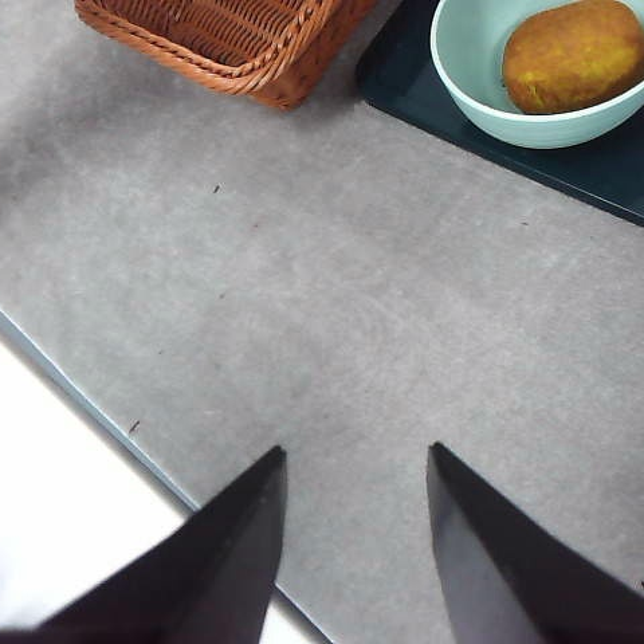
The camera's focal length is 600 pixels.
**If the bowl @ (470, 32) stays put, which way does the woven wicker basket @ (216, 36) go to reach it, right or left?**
right

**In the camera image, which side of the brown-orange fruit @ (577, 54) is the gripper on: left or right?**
left

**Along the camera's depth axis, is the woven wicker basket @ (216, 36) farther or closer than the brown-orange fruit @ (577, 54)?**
farther

